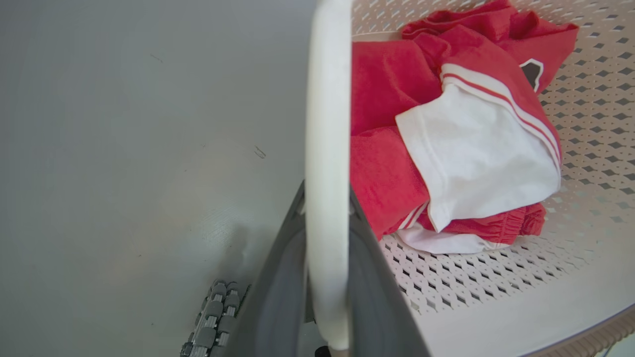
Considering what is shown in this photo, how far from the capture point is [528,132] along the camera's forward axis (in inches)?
6.26

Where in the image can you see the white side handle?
[325,123]
